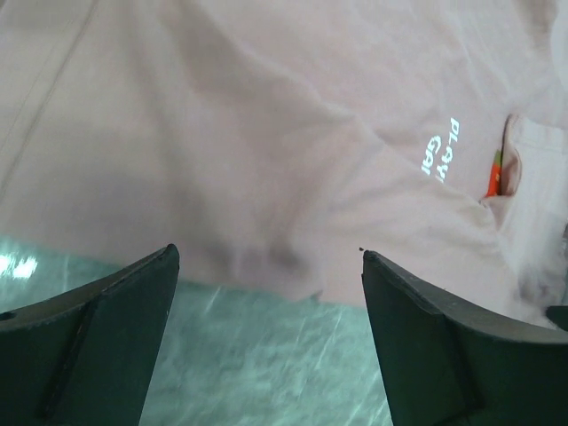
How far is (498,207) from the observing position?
1.174 feet

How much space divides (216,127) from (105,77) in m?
0.058

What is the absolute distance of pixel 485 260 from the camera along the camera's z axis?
35.9 cm

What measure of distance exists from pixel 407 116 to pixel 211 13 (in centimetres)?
16.3

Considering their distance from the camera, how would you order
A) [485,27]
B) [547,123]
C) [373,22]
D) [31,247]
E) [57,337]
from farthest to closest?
1. [547,123]
2. [485,27]
3. [373,22]
4. [31,247]
5. [57,337]

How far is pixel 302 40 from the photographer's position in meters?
0.210

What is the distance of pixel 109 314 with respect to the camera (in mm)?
92

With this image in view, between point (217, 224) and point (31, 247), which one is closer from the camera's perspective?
point (31, 247)

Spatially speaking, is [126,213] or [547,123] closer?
[126,213]

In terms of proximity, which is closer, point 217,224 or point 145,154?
point 145,154

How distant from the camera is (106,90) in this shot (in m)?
0.160

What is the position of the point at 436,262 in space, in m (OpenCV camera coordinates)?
(0.139, 0.043, 0.314)

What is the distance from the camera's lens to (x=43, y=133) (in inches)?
5.90

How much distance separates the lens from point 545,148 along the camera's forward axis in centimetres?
39.6

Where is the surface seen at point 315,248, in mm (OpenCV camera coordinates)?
(22, 23, 239)

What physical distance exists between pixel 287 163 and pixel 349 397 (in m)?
0.198

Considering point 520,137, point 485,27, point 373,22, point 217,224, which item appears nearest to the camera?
point 217,224

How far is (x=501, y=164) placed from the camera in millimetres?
350

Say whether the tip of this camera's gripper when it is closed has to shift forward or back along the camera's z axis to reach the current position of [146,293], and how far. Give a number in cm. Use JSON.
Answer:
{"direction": "back", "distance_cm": 3.2}

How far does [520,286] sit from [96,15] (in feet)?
1.589

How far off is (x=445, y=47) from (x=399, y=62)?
0.185ft

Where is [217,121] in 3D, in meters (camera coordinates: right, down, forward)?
(-0.035, -0.052, 0.190)

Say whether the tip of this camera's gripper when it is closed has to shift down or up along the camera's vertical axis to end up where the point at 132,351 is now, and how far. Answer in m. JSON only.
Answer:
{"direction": "down", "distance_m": 0.025}

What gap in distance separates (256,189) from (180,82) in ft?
0.233

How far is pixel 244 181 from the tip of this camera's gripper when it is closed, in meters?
0.068

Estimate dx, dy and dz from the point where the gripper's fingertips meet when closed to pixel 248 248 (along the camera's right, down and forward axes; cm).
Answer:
(-1.5, 0.3, 6.3)

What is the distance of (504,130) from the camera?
0.347m
